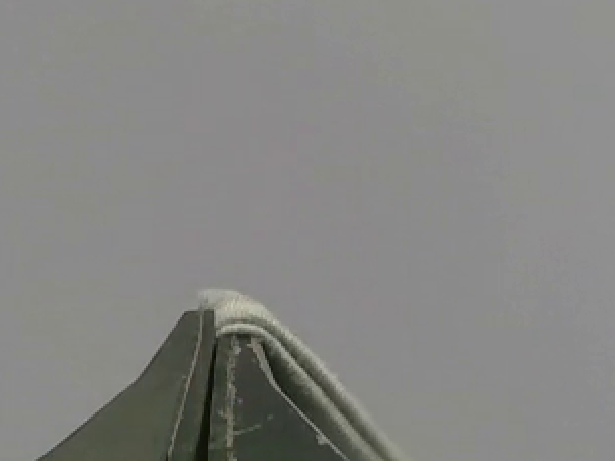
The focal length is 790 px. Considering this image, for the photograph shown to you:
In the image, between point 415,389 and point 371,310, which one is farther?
point 415,389

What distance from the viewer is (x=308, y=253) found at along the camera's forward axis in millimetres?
553

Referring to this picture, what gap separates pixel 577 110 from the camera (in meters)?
0.61

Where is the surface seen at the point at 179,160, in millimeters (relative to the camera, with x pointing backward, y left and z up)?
(-495, 81, 44)

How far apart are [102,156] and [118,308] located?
3.99 inches

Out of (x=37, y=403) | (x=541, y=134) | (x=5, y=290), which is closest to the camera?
(x=5, y=290)

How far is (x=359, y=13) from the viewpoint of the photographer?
0.51 metres

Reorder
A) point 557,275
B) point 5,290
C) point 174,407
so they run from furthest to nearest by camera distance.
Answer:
point 557,275, point 5,290, point 174,407

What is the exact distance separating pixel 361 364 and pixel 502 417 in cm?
15.8

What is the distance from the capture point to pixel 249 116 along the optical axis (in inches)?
19.84

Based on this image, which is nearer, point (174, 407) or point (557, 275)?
point (174, 407)

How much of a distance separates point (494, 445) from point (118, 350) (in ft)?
1.14

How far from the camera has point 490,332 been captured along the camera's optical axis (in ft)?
2.11

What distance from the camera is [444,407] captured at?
65.0cm

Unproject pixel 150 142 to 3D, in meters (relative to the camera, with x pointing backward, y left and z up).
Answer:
(-0.484, 0.097, 0.055)

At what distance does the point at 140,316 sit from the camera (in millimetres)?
516

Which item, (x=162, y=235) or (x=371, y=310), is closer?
(x=162, y=235)

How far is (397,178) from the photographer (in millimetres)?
562

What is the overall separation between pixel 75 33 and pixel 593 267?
0.46 m

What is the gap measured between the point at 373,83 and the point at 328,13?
0.06 m

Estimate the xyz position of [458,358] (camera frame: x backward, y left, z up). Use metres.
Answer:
(-0.639, -0.119, -0.102)

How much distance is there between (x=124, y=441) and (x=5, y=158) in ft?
1.32

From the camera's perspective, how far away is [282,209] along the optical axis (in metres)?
0.53
